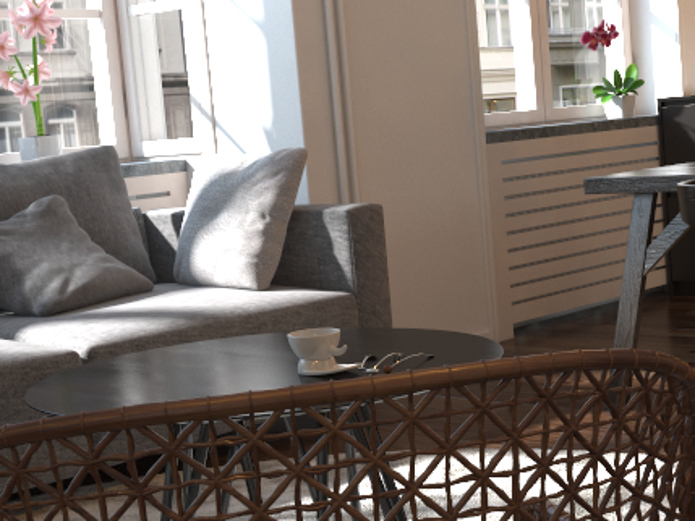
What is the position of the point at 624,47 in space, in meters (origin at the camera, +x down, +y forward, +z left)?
(-0.98, 6.55, -1.27)

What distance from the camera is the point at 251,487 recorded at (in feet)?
7.85

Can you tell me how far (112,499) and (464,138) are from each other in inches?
91.6

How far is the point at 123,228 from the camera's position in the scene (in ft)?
15.0

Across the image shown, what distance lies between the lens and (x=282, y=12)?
4.80m

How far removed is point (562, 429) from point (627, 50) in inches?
225

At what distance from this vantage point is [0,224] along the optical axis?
13.7 feet

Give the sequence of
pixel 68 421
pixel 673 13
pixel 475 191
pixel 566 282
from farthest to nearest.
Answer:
1. pixel 673 13
2. pixel 566 282
3. pixel 475 191
4. pixel 68 421

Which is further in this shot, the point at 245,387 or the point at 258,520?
the point at 245,387

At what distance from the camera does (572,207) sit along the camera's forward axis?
5872 mm

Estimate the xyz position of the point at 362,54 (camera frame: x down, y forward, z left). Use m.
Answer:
(-0.72, 5.00, -0.05)

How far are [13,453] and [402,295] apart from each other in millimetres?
4185

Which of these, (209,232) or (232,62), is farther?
(232,62)

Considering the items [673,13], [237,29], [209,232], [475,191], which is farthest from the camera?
[673,13]

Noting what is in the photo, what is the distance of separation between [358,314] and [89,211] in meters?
0.94

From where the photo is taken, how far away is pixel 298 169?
426 cm

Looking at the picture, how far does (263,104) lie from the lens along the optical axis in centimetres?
492

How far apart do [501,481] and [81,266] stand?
142cm

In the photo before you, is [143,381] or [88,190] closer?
[143,381]

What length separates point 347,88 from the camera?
490 centimetres

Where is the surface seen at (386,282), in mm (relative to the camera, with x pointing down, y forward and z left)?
(66, 4268, -117)

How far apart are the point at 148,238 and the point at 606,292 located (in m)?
2.16

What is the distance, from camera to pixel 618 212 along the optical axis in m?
6.18
